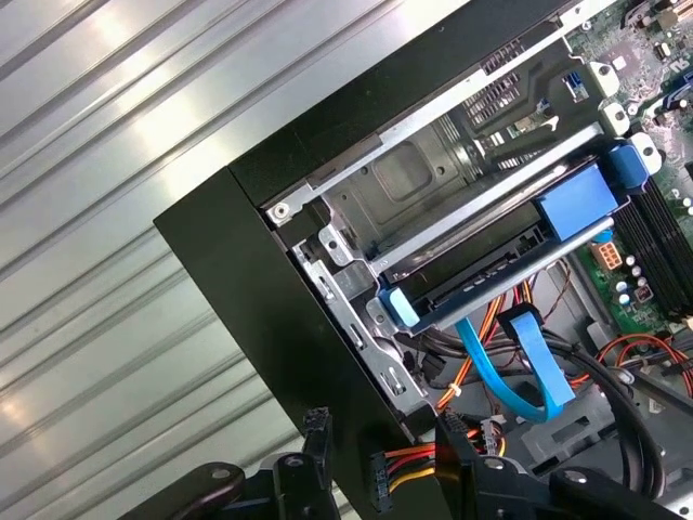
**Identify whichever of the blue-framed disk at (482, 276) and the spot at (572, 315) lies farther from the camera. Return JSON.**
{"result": "spot at (572, 315)"}

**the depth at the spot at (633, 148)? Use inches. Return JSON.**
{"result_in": 6}

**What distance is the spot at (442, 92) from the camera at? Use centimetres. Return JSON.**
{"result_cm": 15}

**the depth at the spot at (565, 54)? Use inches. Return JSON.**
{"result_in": 7}

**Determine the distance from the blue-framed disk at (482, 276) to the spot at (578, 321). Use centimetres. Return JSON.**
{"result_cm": 20}

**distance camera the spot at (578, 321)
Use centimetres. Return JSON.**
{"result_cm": 33}

